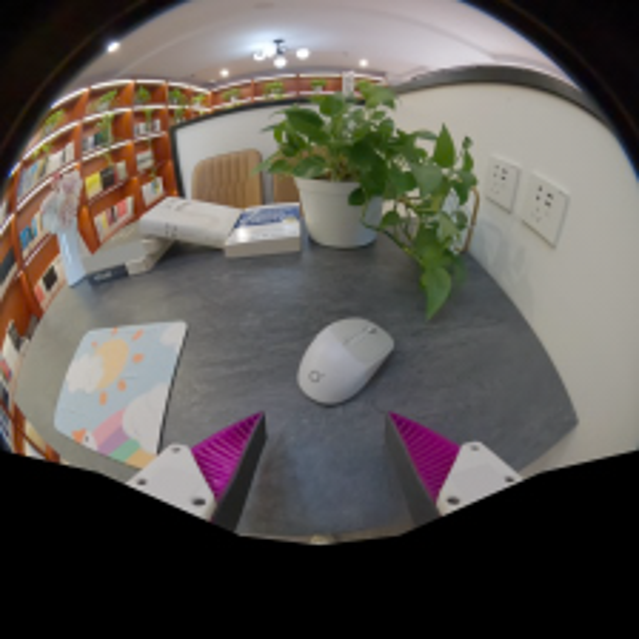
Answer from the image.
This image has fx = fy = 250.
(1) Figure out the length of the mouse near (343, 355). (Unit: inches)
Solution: 4in
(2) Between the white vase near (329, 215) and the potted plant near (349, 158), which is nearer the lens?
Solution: the potted plant
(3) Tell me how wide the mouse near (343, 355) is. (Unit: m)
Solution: 0.06m
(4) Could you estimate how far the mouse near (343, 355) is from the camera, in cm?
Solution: 22cm
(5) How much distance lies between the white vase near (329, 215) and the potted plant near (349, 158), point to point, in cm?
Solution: 13cm
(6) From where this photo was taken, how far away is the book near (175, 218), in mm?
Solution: 415mm
